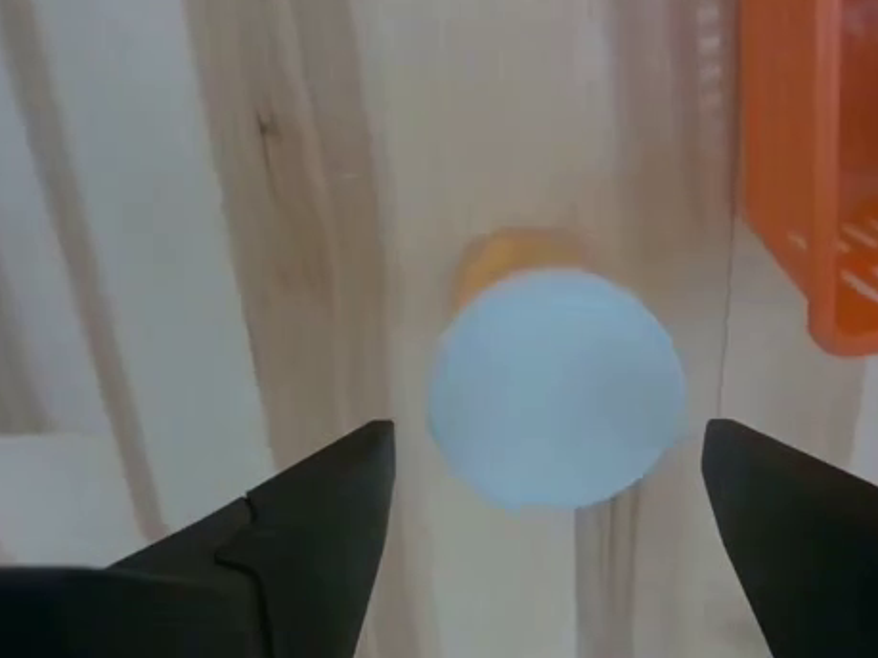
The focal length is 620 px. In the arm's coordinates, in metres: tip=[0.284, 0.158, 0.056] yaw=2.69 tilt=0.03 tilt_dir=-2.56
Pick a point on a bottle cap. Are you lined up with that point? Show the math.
Bottle cap: at (555, 387)
Spot straight below the gripper: (552, 440)
Offset right in the picture ≈ -0.001 m
Offset up in the picture ≈ 0.011 m
Picture right, in the arm's axes = (cos(yaw), sin(yaw)) = (cos(2.69), sin(2.69)) = (-0.900, 0.436)
Picture up, in the arm's axes = (-sin(yaw), cos(yaw)) = (-0.436, -0.900)
Move = offset right × picture right + offset up × picture up = -0.001 × (-0.900, 0.436) + 0.011 × (-0.436, -0.900) = (-0.004, -0.010) m
Target = tip + move = (0.284, 0.158) + (-0.004, -0.010) = (0.280, 0.148) m
Length of the move = √((-0.004)² + (-0.010)²) = 0.011 m
Lined up (within 0.02 m)? 0.011 < 0.02, so yes
